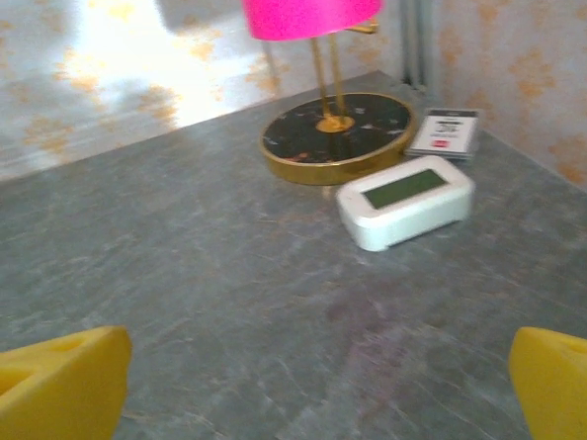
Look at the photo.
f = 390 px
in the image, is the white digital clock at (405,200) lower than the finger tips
no
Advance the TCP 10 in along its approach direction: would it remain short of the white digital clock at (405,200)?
no
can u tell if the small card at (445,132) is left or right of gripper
right
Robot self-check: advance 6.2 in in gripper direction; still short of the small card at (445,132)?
yes
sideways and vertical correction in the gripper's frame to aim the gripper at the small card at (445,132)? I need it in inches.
right: 4.5, down: 1.0
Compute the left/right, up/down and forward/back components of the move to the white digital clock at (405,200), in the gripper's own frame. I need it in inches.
right: 2.3, down: 1.6, forward: 6.6
